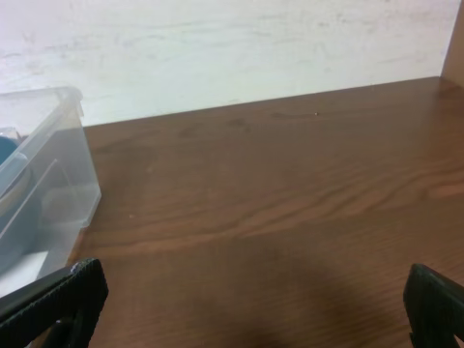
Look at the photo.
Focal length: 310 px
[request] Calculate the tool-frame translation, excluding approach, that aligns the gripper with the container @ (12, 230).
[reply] 17.7 centimetres left and 6.3 centimetres down
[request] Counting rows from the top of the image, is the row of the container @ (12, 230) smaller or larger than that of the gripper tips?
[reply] smaller
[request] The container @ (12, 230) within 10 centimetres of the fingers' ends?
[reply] nope
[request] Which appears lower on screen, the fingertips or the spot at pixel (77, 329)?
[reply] the spot at pixel (77, 329)
